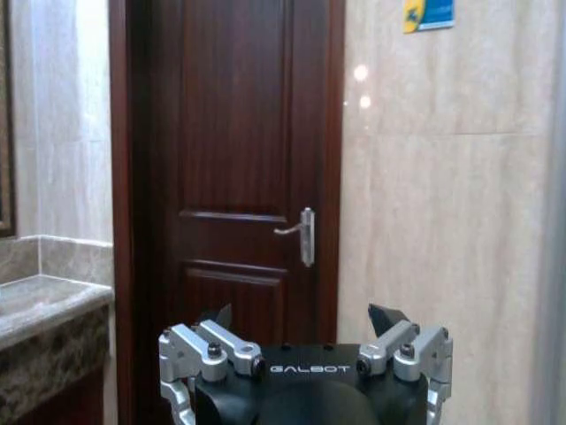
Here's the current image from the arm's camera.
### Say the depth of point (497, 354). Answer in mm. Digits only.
760

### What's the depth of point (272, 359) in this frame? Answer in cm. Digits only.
13.6

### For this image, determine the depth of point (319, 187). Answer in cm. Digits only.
94.3

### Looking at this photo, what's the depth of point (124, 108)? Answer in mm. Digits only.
988

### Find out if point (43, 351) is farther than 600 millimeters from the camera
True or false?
True.

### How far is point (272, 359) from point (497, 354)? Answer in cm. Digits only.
87.0

